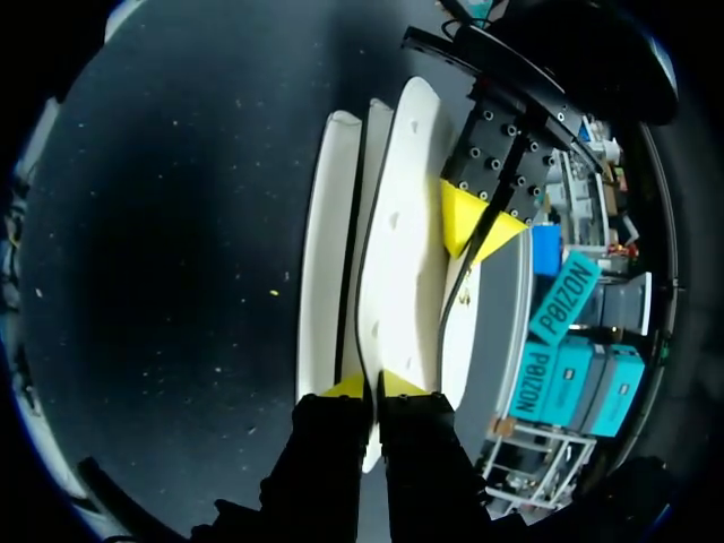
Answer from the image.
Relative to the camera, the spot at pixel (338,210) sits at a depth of 12.6 cm.
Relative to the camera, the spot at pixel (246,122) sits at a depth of 8.4 cm.
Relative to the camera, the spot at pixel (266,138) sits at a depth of 9.4 cm.
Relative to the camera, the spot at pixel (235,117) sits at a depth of 8.0 cm.
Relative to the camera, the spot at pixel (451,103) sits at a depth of 23.4 cm.
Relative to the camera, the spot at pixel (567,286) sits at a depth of 65.3 cm.
